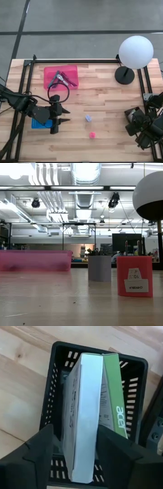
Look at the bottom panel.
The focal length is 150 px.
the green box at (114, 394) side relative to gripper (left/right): Right.
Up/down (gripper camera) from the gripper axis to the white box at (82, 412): Up.
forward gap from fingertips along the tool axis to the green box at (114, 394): 2.9 cm.
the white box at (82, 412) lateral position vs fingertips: Right: 0.3 cm.
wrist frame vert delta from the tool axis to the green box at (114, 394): Up: 2.1 cm.
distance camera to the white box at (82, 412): 9.6 cm.
